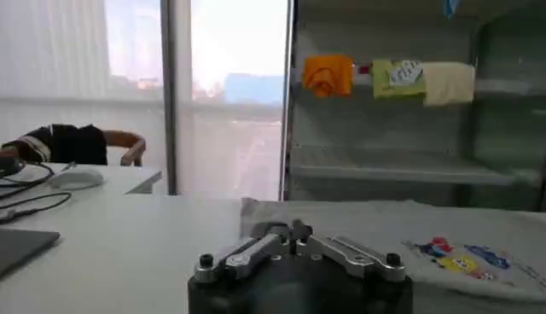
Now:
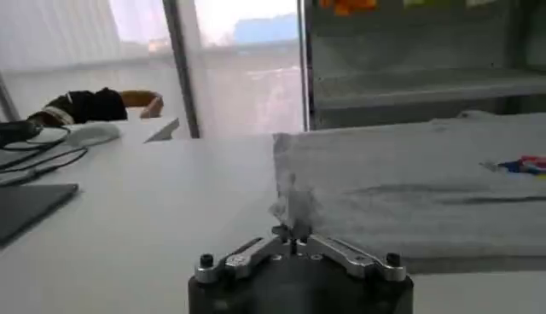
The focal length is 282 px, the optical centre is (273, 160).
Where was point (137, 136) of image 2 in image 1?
[120, 185]
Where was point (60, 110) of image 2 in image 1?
[39, 141]
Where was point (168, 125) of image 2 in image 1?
[151, 178]
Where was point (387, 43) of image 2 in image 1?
[360, 121]
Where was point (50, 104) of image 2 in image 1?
[30, 134]
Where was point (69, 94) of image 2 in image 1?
[52, 126]
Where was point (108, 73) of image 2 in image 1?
[96, 111]
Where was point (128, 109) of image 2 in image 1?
[109, 148]
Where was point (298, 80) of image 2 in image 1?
[278, 144]
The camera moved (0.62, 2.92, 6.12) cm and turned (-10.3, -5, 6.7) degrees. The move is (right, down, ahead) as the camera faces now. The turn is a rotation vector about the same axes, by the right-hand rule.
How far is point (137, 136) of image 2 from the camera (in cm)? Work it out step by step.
Match in image 1: (120, 185)
Lens distortion: small
With the camera's turn undone = (120, 185) rotated by (10.3, 5, -6.7) degrees = (152, 150)
Parallax in x = 152 − 137 = 15 px
Pixels from centre = 152 − 273 = -121 px
Depth = (focal length × move right − pixels from centre × move ahead) ÷ parallax = (282 × 0.62 − (-121) × 6.12) ÷ 15 = (174.84 − (-740.52)) ÷ 15 = 915.36 ÷ 15 = 61.0 cm
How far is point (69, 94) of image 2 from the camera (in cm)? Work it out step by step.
Match in image 1: (52, 126)
Lens distortion: small
With the camera's turn undone = (52, 126) rotated by (10.3, 5, -6.7) degrees = (78, 101)
Parallax in x = 78 − 69 = 9 px, too small to triangulate
Estimated depth ≈ 145.0 cm
